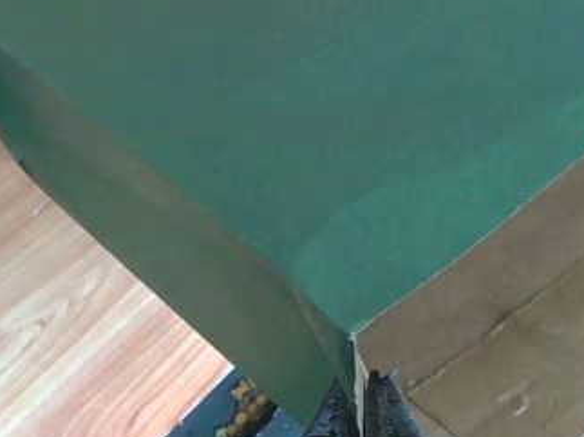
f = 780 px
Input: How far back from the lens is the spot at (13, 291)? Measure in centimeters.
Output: 35.0 centimeters
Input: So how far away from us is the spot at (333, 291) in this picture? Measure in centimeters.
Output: 11.2 centimeters
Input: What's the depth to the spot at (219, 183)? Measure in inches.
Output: 5.1 inches
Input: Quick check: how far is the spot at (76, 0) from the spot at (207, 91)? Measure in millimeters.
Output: 49 millimeters
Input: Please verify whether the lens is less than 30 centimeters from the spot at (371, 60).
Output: yes
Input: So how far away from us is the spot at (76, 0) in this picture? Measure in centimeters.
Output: 17.5 centimeters
